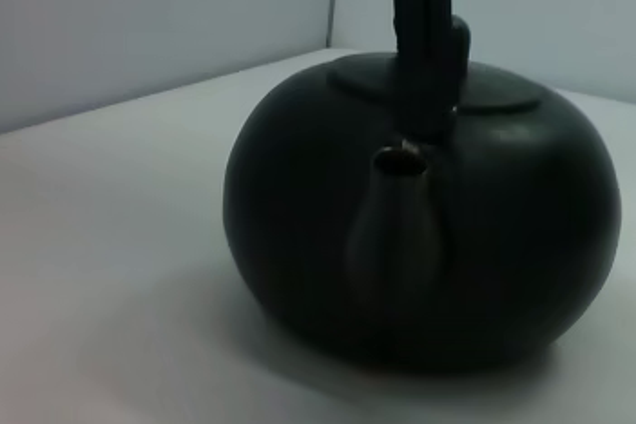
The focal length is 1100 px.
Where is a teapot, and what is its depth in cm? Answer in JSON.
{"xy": [423, 203], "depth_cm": 27.6}
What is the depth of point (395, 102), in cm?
33.3
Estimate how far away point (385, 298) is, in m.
0.305
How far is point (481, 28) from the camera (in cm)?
81.3
